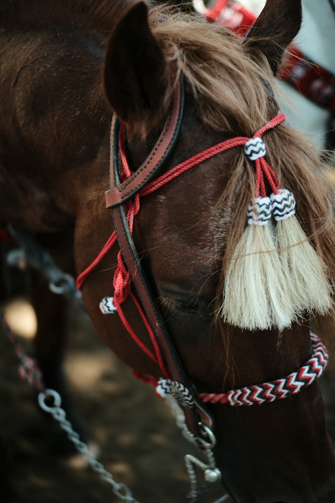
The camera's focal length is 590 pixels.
dist the bridle @ (137,274) to the white braided bead @ (282,204)? [centimetres]
Answer: 18.4 cm
How far off is the bridle @ (137,274) from whoever took this picture? [centimetres]
Answer: 68.5 cm
Are the camera and the white horsehair tassel @ (256,282) separated by more than 100 cm? Yes or no?
Answer: no
How far back from the lens is the white braided bead @ (282,204)? [centimetres]
Answer: 62.7 cm
Please report the distance between the lens and the spot at (173,222). [centimetres]
Answer: 65.0 cm
Need depth of the spot at (250,351) from the camera. [centimetres]
Answer: 66.2 cm
